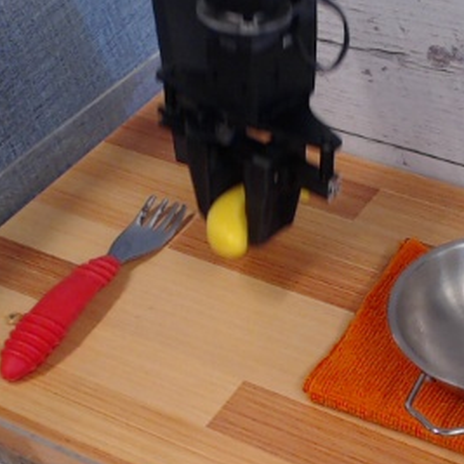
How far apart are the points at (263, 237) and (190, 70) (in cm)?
8.5
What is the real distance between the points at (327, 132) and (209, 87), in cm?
5.7
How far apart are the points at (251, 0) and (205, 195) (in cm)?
10.7
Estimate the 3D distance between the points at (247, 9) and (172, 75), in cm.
7.0
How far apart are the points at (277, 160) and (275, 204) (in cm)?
2.3
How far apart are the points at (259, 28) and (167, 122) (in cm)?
9.3
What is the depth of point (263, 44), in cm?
44.6
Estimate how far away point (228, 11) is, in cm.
43.9
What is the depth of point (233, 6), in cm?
43.7
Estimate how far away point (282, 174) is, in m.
0.478
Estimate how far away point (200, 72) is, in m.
0.495
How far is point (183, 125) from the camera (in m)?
0.489
